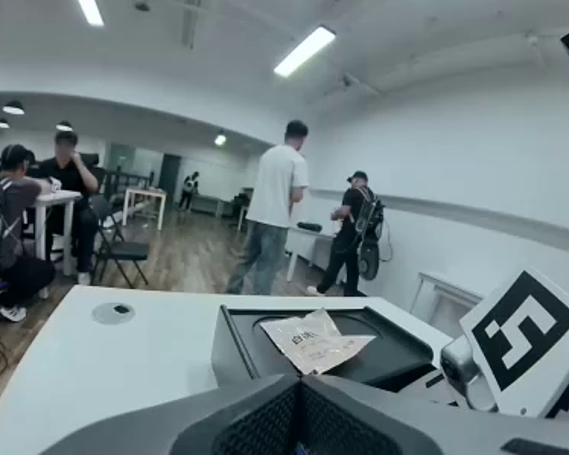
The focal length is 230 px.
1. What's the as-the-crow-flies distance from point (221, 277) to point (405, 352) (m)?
2.53
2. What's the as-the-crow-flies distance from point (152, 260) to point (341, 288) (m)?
2.53
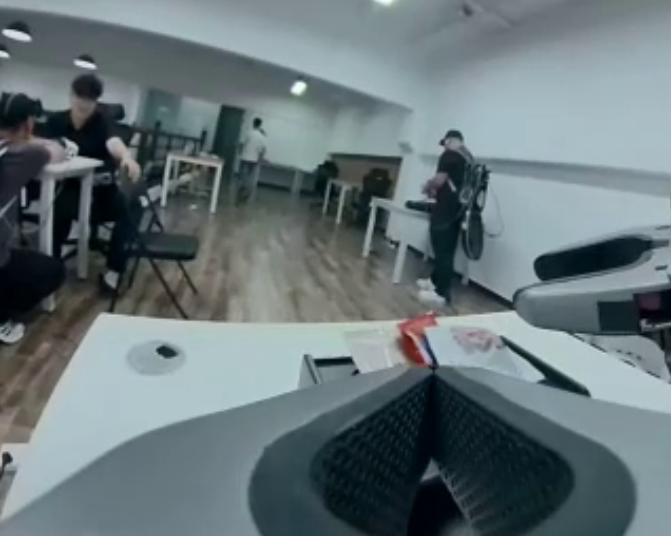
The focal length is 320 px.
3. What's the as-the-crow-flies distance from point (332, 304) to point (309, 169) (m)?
4.23
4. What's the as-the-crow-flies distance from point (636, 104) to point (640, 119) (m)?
0.13
